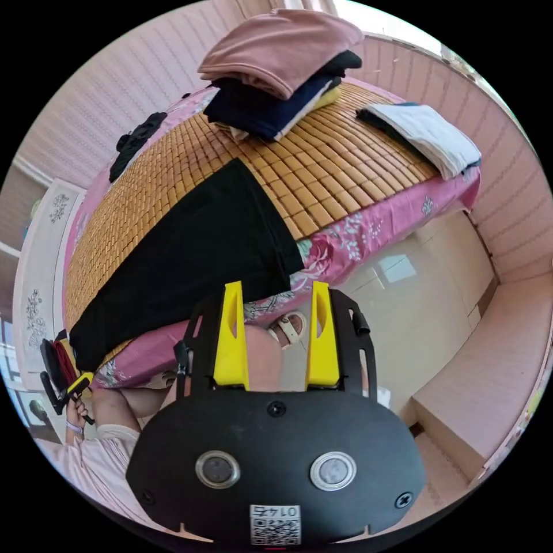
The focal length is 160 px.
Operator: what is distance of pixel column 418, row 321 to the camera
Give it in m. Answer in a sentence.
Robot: In camera coordinates, pixel column 418, row 321 has a depth of 0.588m.
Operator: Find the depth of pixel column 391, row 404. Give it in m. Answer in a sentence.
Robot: The z-distance from the camera to pixel column 391, row 404 is 0.543m.
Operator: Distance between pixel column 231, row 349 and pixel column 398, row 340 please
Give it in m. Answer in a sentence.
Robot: Pixel column 231, row 349 and pixel column 398, row 340 are 0.825m apart.
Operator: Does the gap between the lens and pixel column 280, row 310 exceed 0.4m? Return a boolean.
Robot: False
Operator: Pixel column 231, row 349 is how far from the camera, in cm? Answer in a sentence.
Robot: From the viewpoint of this photo, pixel column 231, row 349 is 6.9cm away.
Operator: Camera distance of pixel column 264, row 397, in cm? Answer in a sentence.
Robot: Seen from the camera, pixel column 264, row 397 lies at a depth of 4.7cm.
